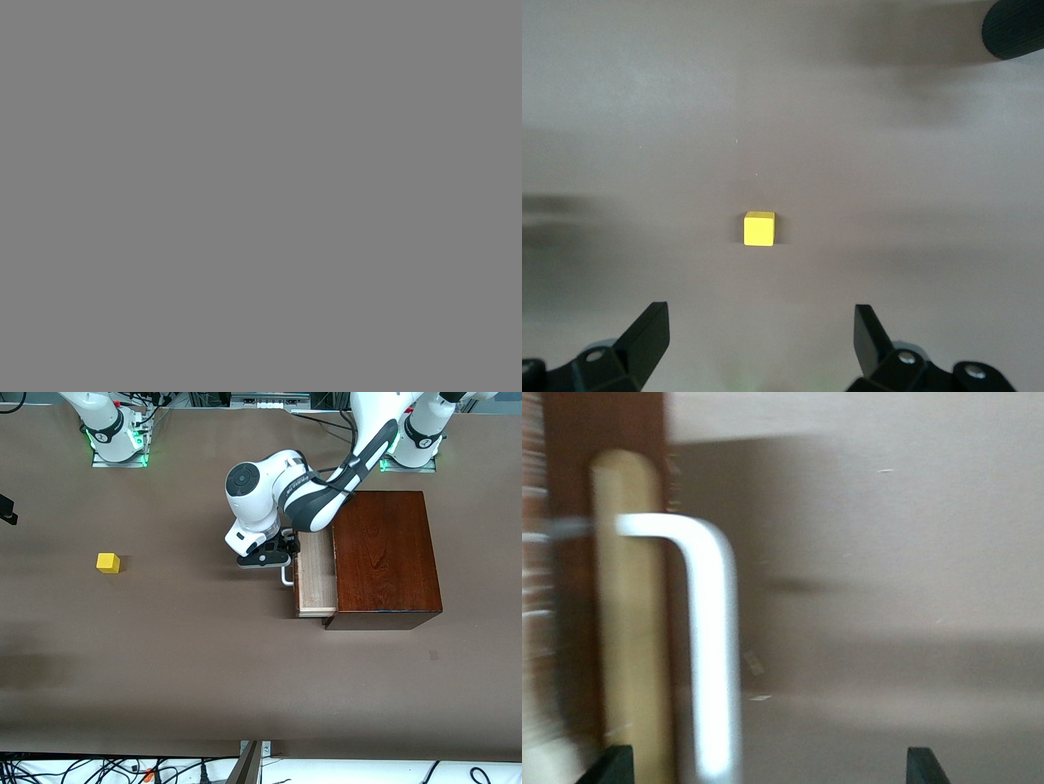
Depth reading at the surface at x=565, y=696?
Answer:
approximately 15.1 cm
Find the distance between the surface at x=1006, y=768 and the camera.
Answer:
approximately 27.9 cm
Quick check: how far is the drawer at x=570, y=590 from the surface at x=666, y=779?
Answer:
approximately 7.7 cm
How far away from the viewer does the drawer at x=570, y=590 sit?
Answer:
approximately 15.2 cm
